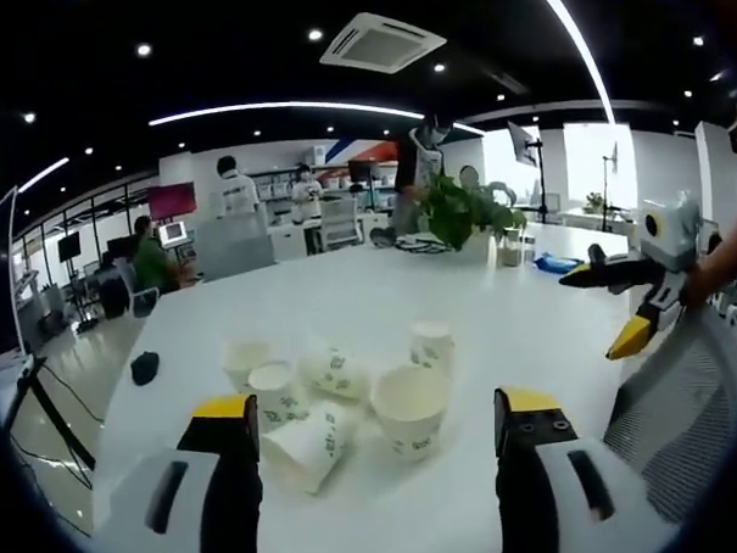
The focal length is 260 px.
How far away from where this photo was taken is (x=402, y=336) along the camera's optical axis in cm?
45.9

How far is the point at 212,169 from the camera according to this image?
401.7 cm

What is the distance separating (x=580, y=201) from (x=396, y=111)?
4.121m

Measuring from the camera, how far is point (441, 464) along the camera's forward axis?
20.2cm

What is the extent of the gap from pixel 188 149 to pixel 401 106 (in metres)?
4.169

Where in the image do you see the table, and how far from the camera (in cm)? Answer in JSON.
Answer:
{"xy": [526, 336], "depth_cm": 38.9}

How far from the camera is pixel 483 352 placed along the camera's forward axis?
0.374m

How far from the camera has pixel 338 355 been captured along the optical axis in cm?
31.6

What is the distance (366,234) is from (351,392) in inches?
123.94

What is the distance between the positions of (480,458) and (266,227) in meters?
1.648

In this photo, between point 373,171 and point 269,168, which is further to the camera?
point 269,168

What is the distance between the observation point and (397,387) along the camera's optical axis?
0.225 metres

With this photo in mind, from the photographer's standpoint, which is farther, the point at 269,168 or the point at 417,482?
the point at 269,168

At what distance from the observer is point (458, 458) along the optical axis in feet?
0.673

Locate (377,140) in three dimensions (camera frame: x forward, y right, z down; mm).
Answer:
(6105, 208, -3556)

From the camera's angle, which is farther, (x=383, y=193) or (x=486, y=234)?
(x=383, y=193)

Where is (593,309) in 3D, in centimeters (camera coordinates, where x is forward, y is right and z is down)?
(41.3, 50.8, 7.7)

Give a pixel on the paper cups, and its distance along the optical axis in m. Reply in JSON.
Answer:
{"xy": [328, 408], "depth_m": 0.233}

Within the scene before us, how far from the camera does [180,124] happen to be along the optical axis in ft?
9.452
